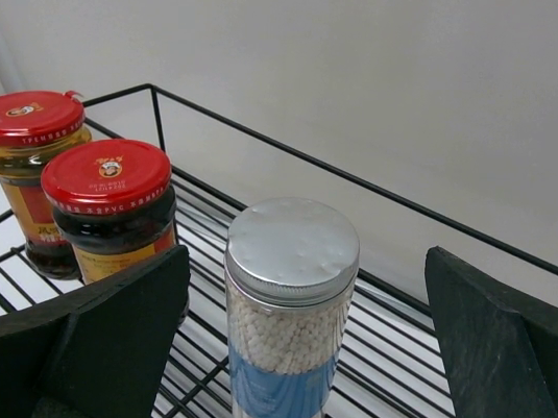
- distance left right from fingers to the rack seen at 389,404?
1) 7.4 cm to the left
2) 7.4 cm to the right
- 2)
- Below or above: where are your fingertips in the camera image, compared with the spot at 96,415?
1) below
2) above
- 2)
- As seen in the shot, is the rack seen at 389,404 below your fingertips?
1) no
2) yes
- 2)
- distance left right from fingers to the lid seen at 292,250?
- 0.6 cm to the left
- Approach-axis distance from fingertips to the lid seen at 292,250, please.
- 1.3 cm
